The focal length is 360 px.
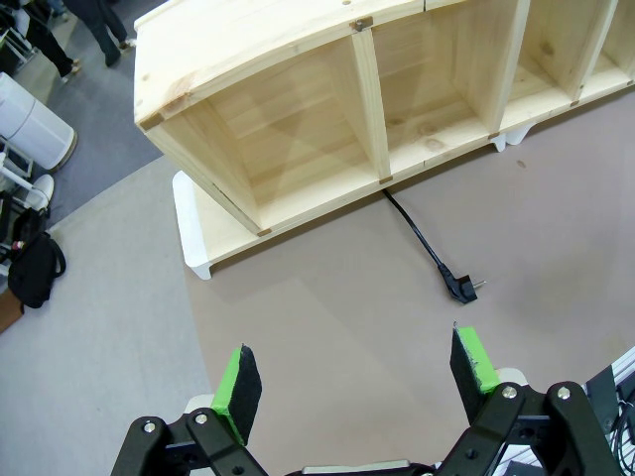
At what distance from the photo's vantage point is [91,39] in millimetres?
2854

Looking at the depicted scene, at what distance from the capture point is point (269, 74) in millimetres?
487

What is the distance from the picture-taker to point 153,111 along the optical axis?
266 millimetres

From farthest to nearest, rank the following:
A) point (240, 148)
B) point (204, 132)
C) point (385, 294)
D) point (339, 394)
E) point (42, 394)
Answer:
point (42, 394), point (240, 148), point (385, 294), point (339, 394), point (204, 132)

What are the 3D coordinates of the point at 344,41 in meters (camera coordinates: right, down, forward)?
(0.025, -0.185, 0.293)

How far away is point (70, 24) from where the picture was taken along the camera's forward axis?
336.6 centimetres

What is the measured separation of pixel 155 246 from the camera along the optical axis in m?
1.677

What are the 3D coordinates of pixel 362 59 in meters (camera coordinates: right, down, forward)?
(0.040, -0.163, 0.290)

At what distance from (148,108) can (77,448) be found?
203.4cm

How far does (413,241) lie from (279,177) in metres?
0.224

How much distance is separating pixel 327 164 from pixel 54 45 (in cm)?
336.8

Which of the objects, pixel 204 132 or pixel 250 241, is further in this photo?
pixel 250 241

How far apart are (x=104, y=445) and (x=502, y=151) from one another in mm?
2008

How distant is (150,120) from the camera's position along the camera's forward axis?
0.889ft

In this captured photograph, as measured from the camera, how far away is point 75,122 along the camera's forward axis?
2.300 m

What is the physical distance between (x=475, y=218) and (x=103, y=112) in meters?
2.660

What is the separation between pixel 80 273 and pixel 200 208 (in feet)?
5.547

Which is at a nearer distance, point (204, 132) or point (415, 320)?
point (204, 132)

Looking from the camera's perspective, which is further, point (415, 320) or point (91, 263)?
point (91, 263)

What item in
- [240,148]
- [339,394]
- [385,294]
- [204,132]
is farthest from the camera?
[240,148]

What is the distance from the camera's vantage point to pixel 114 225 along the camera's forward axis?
5.910ft

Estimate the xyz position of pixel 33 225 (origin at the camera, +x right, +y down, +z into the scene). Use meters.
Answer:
(-1.955, -0.121, 1.924)

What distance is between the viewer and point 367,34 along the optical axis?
26.6 cm
